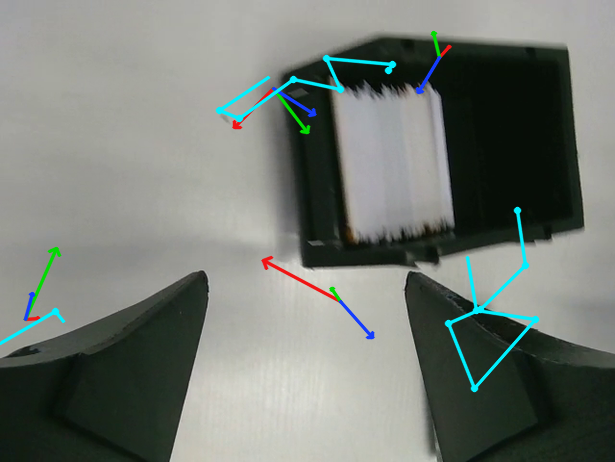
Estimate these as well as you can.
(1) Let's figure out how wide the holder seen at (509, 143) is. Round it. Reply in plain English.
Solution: The holder seen at (509, 143): about 11 centimetres.
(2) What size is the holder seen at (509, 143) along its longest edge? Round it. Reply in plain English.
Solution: It's about 17 centimetres long.
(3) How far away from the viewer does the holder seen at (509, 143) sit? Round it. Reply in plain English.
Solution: Depth: 25 centimetres.
